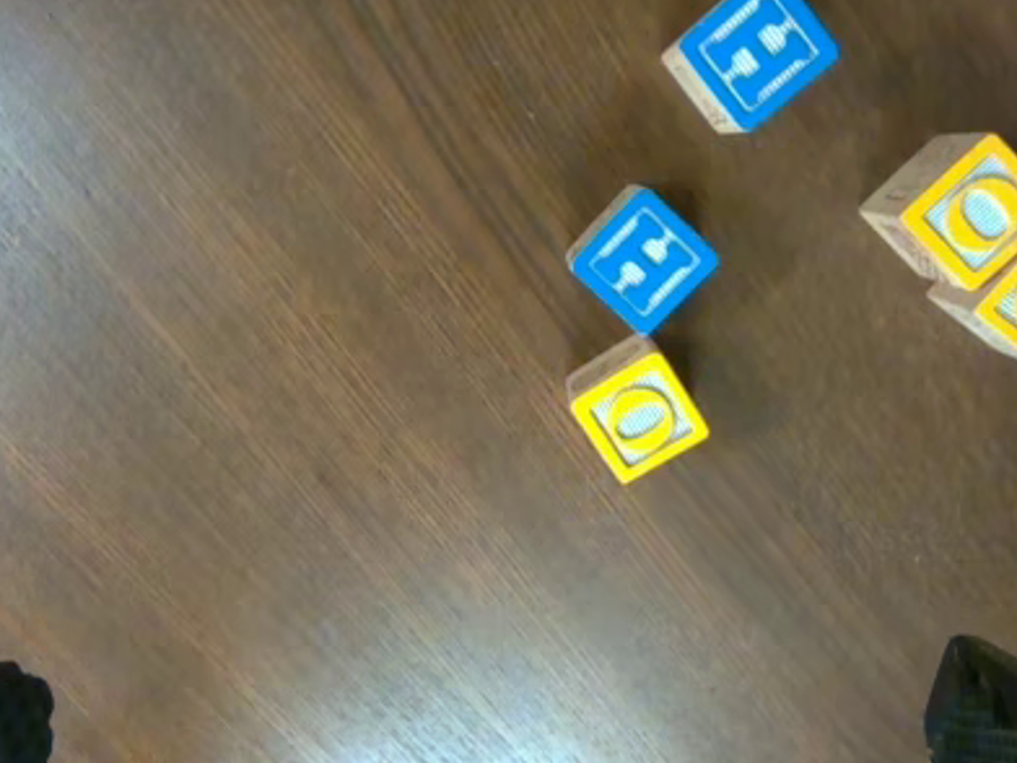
Question: Could you tell me whether the yellow cube at (631, 406) would fit into a gap 60 millimeters wide? True or false?
Answer: true

